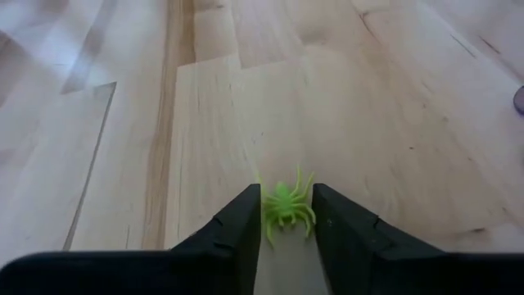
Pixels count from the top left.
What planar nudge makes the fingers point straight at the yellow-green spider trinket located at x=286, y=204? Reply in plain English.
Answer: Move the gripper 0.001 m left and 0.004 m down.
